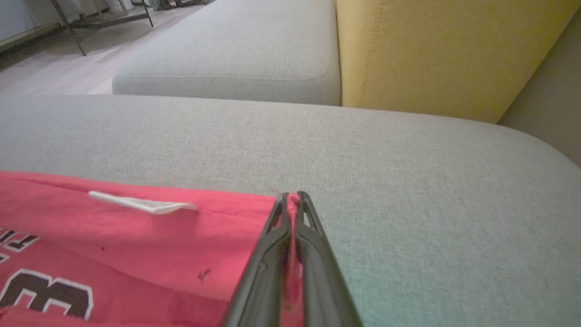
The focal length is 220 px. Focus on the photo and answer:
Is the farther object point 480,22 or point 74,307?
point 480,22

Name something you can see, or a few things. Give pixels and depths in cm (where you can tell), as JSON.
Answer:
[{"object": "red cloth", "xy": [135, 240]}, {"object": "yellow cushion", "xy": [445, 50], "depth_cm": 33.8}, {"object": "small white tag", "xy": [140, 204]}]

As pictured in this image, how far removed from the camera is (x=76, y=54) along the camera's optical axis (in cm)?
159.1

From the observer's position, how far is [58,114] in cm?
31.8

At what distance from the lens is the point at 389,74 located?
386 millimetres

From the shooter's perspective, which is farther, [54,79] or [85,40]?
[85,40]

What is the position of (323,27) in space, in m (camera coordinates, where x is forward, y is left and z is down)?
(0.681, -0.100, -0.476)

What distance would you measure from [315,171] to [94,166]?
231 millimetres

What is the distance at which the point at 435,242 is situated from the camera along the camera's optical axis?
17.4 centimetres

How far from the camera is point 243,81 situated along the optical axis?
0.480 meters

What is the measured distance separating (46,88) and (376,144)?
1.900 meters

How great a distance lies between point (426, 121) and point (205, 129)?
0.970ft

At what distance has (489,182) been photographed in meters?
0.218

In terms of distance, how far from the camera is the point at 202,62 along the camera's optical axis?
0.498 m

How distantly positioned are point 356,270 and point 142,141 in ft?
0.872

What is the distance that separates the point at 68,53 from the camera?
1.621 metres

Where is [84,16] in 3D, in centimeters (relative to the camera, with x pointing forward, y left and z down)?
(210.2, 206.8, -166.0)

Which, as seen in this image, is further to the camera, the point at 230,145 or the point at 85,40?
the point at 85,40
